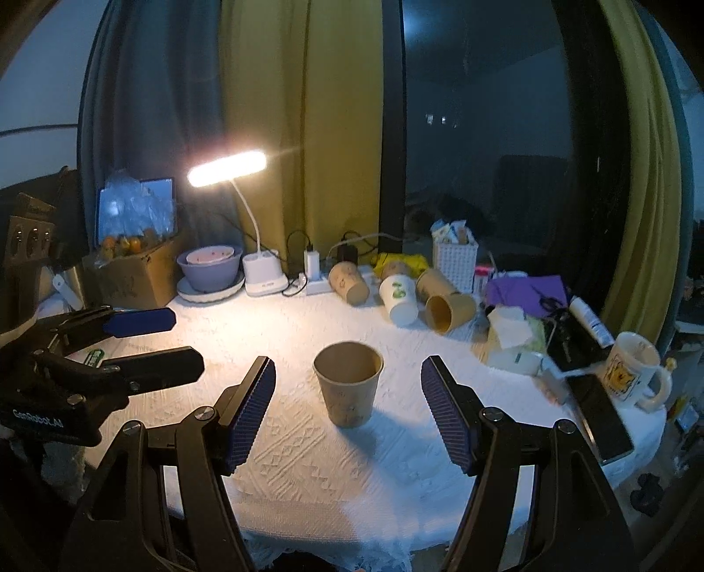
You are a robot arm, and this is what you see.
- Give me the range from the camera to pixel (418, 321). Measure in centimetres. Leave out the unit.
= 49.4
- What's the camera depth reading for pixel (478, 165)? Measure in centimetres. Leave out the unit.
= 66.7
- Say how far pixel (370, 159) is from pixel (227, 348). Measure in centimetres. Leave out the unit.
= 48.1
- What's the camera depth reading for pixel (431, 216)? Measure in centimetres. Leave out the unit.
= 70.3
